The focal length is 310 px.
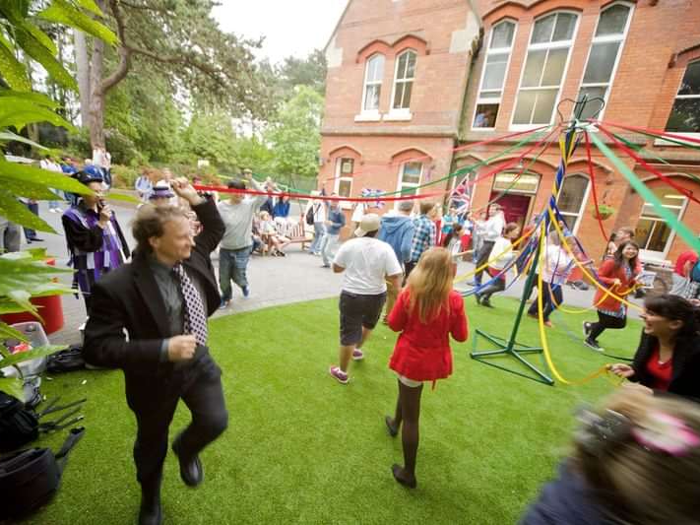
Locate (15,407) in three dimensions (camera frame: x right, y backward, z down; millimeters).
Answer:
(-2252, -2089, 973)

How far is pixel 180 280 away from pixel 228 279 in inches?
118

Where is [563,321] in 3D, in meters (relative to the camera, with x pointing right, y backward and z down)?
(4.20, -6.23, 1.16)

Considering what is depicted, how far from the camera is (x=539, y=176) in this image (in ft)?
31.3

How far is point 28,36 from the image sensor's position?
2.21ft

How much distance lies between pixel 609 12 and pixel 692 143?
8.30 meters

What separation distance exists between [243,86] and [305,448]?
491 inches

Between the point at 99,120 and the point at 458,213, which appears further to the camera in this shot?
the point at 99,120

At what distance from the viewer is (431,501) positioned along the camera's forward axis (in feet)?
7.04

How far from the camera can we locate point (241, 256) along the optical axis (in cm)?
453

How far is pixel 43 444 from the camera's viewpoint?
2.19m

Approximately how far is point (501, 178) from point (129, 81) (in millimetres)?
17263

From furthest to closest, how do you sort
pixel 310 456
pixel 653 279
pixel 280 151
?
pixel 280 151 → pixel 653 279 → pixel 310 456

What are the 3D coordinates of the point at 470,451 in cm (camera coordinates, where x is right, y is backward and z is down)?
(99, -260, 156)

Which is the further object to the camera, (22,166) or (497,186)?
(497,186)

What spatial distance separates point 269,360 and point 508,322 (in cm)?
428

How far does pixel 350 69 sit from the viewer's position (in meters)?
11.2

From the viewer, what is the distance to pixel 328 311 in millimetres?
5164

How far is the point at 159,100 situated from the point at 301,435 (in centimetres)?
2053

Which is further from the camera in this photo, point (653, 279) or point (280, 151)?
point (280, 151)

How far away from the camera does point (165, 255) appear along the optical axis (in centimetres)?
163

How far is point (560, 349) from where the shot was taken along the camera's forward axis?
4874 mm

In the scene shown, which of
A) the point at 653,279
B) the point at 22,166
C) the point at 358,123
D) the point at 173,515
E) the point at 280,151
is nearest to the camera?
the point at 22,166
